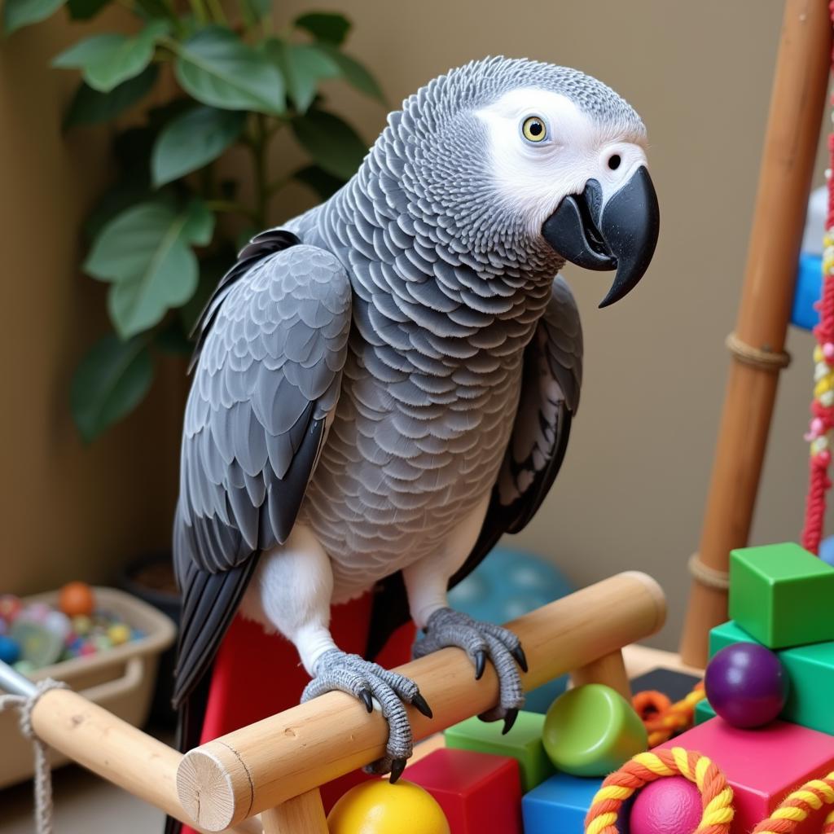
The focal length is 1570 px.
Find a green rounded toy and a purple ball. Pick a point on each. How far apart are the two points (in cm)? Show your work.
Green rounded toy: at (592, 731), depth ≈ 61.0 cm
Purple ball: at (746, 685), depth ≈ 58.8 cm
Offset across the image ≈ 5.9 cm
Depth offset = 61.0 - 58.8 = 2.2 cm
Straight-line distance = sqrt(offset across the image^2 + depth offset^2) = sqrt(5.9^2 + 2.2^2) = 6.3 cm
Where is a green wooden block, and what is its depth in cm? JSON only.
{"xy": [507, 744], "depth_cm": 61.9}
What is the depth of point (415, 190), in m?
0.570
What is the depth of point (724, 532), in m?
0.766
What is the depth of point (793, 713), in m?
0.606
